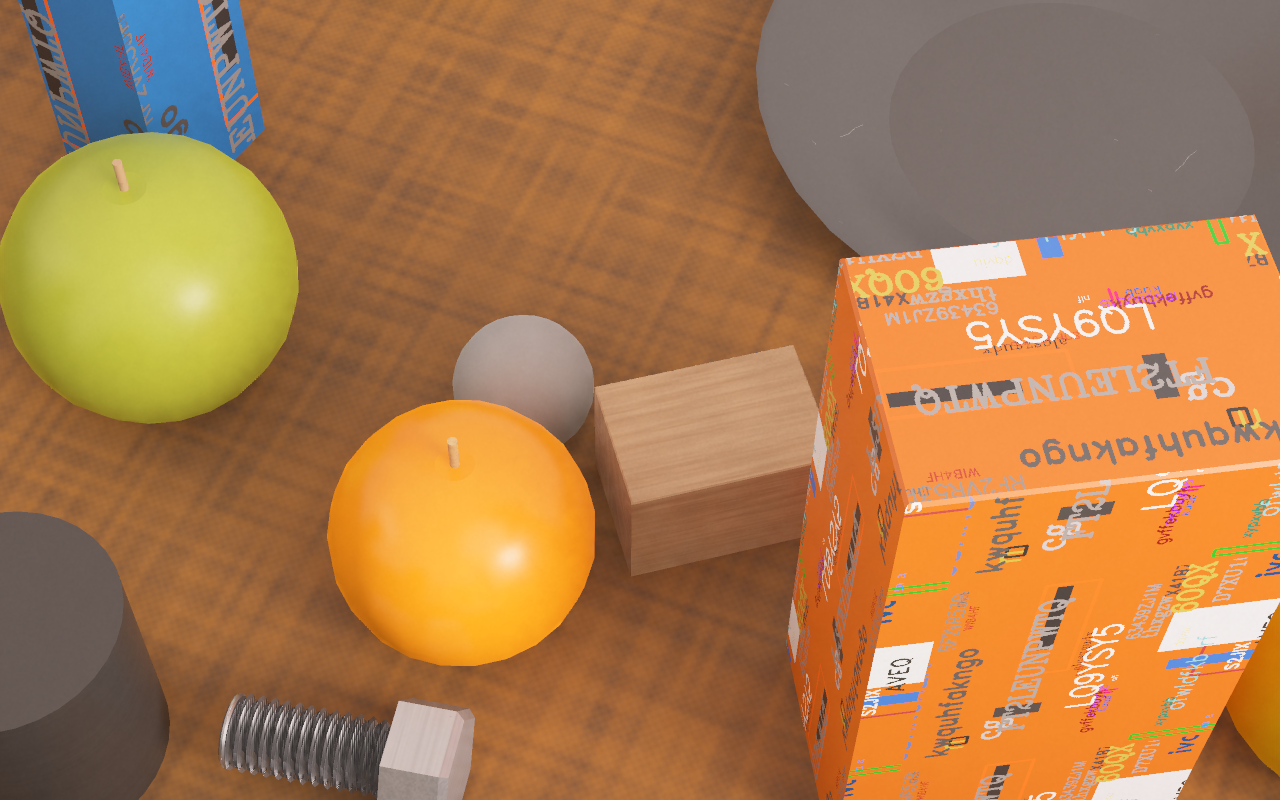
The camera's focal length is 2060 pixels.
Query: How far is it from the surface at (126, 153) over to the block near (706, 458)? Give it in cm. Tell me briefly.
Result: Straight line: 17.7 cm.
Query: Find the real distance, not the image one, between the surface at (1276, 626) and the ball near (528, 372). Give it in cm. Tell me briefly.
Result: It's about 20.4 cm.
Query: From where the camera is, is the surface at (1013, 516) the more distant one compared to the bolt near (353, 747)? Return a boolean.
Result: False
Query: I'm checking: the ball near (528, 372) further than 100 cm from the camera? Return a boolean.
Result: False
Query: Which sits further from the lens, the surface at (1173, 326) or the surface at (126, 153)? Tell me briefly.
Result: The surface at (126, 153), by depth.
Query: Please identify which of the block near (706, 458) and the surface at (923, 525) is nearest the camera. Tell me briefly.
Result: the surface at (923, 525)
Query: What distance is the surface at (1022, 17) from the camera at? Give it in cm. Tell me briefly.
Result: 69.0 cm from the camera.
